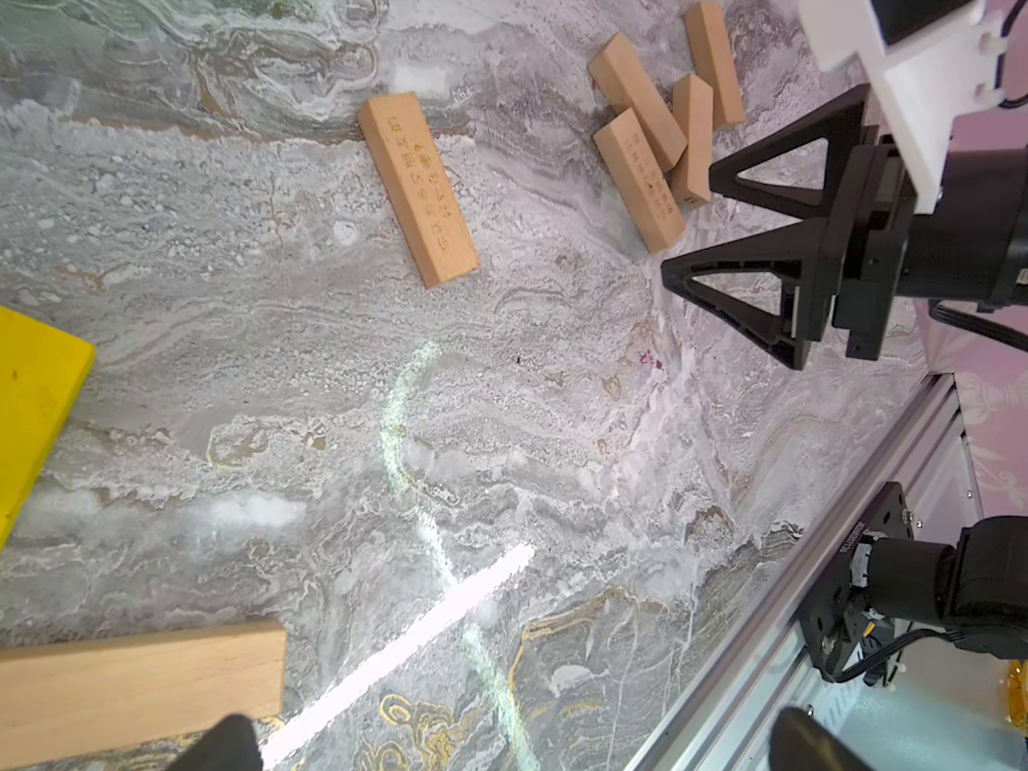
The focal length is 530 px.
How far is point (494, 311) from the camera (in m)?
0.27
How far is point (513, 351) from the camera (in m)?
0.27
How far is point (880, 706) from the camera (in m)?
0.49
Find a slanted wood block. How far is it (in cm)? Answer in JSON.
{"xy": [109, 690], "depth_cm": 16.6}
